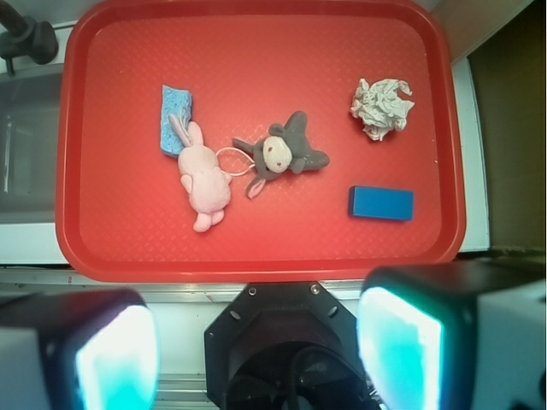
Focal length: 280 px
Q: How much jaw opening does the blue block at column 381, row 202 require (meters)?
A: About 0.031 m.
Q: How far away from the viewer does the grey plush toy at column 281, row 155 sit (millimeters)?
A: About 254 mm.
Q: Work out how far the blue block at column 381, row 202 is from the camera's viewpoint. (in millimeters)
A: About 279 mm.
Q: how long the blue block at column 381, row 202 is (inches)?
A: About 2.6 in.
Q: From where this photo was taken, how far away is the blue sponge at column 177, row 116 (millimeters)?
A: About 268 mm.
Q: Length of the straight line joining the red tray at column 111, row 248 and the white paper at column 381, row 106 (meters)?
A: About 0.299 m.
